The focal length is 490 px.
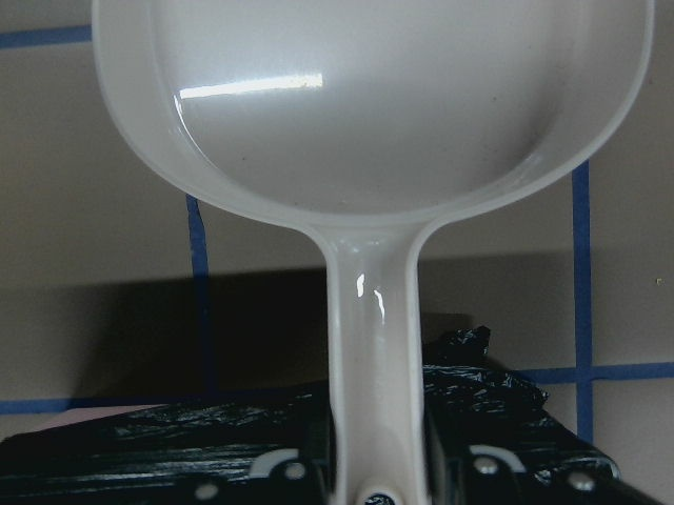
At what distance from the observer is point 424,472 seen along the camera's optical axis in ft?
0.456

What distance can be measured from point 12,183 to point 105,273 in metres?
0.079

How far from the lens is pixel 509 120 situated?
8.64 inches

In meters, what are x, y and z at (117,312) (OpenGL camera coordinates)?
(-0.137, -0.037, -0.302)

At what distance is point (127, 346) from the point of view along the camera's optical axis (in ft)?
0.997

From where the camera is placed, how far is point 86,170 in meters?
0.297

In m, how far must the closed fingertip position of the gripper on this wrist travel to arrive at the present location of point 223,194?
0.109

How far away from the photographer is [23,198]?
29.9 cm

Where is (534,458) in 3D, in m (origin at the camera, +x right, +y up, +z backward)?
(0.048, -0.050, -0.119)

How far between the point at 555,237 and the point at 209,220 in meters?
0.207

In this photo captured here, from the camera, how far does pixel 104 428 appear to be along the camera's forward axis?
135 millimetres

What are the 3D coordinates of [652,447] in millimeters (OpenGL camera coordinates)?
(193, -120, -299)

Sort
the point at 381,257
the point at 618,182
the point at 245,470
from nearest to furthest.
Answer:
the point at 245,470, the point at 381,257, the point at 618,182

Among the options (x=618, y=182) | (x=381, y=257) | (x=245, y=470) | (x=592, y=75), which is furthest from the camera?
(x=618, y=182)

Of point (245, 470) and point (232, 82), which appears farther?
point (232, 82)

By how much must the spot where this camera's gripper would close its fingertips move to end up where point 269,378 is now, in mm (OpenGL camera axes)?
(-55, -20, -141)

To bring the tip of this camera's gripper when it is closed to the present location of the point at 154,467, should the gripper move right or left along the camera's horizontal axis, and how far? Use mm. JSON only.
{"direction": "left", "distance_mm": 54}

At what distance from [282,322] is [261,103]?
0.133m

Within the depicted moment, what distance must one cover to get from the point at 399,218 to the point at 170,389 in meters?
0.206

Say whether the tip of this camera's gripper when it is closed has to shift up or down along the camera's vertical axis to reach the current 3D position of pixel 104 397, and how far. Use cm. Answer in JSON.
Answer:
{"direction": "down", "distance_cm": 3.4}

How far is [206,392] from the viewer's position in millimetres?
304

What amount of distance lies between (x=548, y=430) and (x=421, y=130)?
0.138 meters

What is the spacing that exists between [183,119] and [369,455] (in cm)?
16.4

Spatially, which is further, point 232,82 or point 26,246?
point 26,246

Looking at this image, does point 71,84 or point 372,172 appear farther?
point 71,84

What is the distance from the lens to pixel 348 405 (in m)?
0.148

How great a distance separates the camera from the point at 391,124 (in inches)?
8.75
